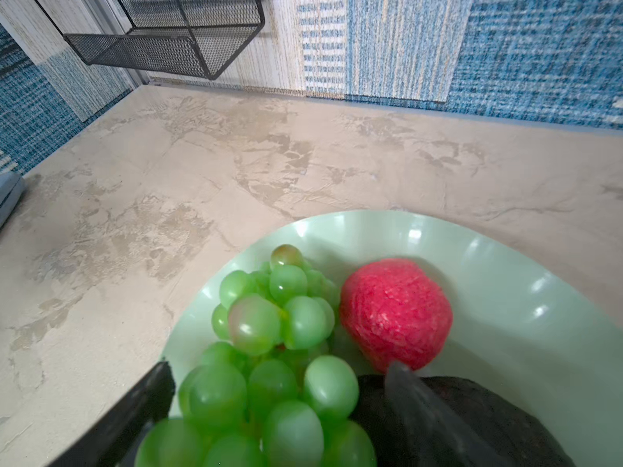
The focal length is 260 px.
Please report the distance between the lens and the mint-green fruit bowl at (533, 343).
130 millimeters

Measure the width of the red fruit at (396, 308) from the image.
52 millimeters

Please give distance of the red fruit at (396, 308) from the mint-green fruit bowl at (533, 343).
68 millimeters

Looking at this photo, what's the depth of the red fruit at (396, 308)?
136 millimeters

